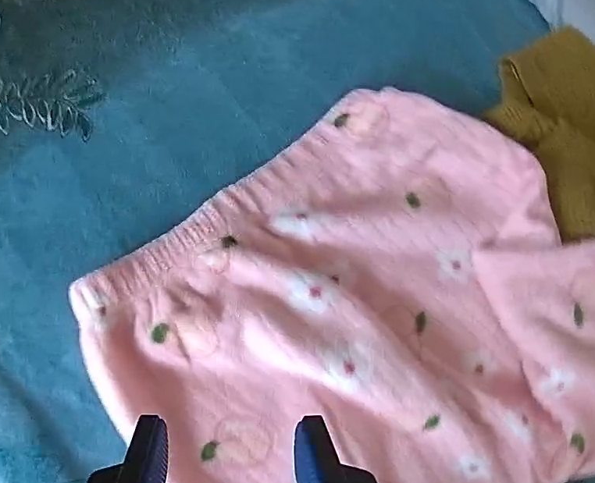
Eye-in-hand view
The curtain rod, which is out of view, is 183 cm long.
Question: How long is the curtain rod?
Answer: 183 cm

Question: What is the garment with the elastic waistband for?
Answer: It is worn on the lower body.

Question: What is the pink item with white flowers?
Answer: It is a pair of soft, fuzzy pants.

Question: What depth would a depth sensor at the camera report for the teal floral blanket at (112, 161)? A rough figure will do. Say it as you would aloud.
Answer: thirty-six centimetres

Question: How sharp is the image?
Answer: Soft and slightly blurry

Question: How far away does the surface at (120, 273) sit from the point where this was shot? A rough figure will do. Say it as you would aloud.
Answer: thirty-two centimetres

